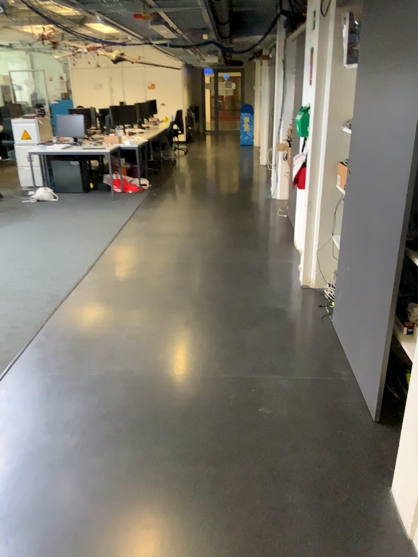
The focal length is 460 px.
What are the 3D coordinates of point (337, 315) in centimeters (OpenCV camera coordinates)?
(84, 28, 300)

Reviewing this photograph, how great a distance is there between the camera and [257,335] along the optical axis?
3.09 m

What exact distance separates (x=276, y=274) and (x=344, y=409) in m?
1.84

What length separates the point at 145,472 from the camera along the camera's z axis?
2.01 meters

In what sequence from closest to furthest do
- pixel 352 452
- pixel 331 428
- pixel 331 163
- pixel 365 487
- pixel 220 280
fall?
pixel 365 487
pixel 352 452
pixel 331 428
pixel 331 163
pixel 220 280

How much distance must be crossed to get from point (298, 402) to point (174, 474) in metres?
0.77

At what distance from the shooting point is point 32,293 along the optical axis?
3.77m

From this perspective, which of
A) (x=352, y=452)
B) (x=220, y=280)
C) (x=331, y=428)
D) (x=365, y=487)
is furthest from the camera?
(x=220, y=280)

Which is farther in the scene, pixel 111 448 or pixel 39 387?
pixel 39 387

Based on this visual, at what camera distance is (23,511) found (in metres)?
1.83

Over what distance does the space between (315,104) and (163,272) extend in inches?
74.0

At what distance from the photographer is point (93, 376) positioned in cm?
268

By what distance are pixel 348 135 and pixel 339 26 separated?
0.74m

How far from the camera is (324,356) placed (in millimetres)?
2812

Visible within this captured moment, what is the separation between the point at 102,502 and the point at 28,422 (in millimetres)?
681

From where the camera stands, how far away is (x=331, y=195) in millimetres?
3217

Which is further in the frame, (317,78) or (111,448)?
(317,78)

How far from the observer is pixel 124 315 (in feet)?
11.2

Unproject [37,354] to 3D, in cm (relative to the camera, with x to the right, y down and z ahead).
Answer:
(-107, 51, 290)

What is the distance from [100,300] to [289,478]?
85.6 inches

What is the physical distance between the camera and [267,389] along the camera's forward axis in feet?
8.31

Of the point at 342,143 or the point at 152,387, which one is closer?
the point at 152,387

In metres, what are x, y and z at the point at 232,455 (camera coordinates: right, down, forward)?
(0.11, 0.83, 2.10)
